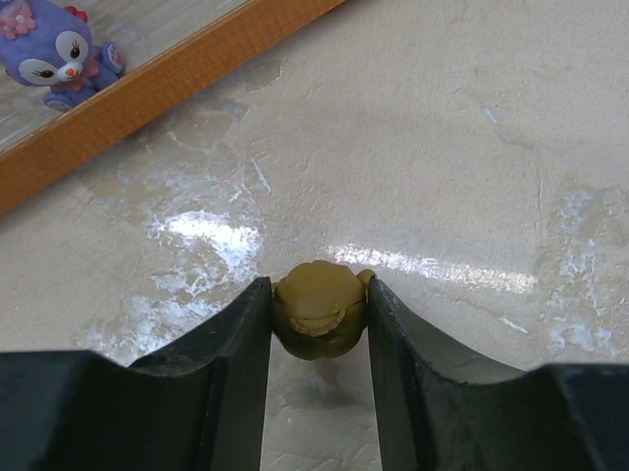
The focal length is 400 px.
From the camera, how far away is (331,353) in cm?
13.7

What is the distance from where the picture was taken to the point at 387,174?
0.187 meters

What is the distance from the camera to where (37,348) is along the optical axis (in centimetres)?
18.8

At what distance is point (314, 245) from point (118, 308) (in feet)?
0.320

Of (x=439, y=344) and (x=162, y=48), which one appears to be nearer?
(x=439, y=344)

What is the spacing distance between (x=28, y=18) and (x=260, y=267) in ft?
0.428

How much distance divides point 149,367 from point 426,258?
0.449 feet

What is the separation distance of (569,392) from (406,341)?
0.055 m

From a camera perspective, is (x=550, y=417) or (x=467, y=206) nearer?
(x=550, y=417)

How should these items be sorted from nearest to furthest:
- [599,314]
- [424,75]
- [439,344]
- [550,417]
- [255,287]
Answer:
[550,417], [439,344], [255,287], [599,314], [424,75]

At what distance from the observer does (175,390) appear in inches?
1.92

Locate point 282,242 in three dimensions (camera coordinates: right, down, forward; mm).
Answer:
(-15, 3, 186)

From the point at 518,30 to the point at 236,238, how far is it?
174mm

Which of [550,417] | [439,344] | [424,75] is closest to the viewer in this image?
[550,417]

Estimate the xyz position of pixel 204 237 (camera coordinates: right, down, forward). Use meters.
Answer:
(-0.053, 0.001, 0.190)

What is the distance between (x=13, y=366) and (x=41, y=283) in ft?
0.629

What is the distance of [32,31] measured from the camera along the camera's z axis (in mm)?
152

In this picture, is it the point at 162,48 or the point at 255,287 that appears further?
the point at 162,48

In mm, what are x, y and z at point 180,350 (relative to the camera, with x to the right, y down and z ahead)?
(-28, 24, 81)

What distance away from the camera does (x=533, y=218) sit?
178 mm

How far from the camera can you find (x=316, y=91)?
19.8 cm

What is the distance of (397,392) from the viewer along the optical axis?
0.081 meters

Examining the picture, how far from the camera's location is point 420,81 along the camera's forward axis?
194 mm
